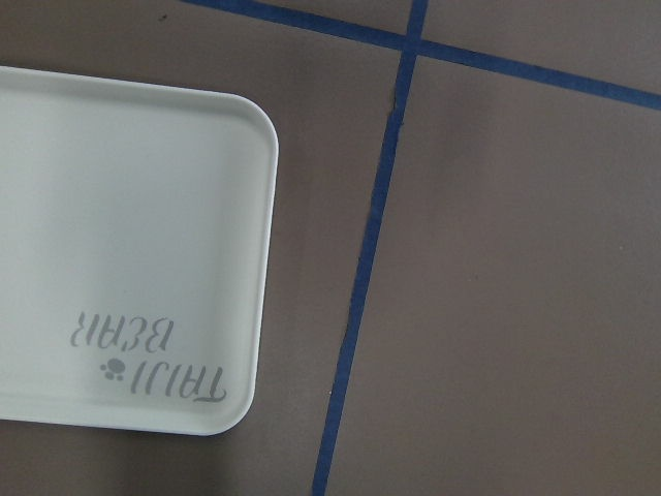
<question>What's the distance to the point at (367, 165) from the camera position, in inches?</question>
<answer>12.7 inches</answer>
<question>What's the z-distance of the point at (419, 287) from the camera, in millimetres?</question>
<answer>333 millimetres</answer>
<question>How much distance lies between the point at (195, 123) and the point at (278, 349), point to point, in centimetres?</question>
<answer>16.1 centimetres</answer>
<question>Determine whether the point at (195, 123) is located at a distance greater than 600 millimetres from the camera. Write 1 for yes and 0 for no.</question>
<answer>0</answer>
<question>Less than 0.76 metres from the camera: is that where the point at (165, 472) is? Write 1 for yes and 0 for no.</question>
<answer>1</answer>
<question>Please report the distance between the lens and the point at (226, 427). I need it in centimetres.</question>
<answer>32.4 centimetres</answer>
